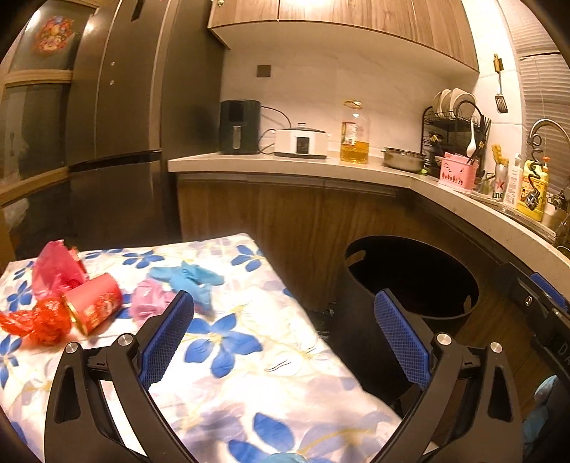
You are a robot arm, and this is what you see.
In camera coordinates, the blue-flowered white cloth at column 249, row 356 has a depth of 0.21 m.
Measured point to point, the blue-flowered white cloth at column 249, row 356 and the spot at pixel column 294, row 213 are 0.66 m apart.
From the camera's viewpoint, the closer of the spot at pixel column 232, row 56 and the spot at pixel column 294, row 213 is the spot at pixel column 294, row 213.
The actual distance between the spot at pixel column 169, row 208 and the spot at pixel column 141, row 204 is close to 0.13 m.
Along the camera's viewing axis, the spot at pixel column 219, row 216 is 0.88 m out.
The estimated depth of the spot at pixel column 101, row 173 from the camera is 0.70 m.
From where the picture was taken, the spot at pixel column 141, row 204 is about 0.75 m away.
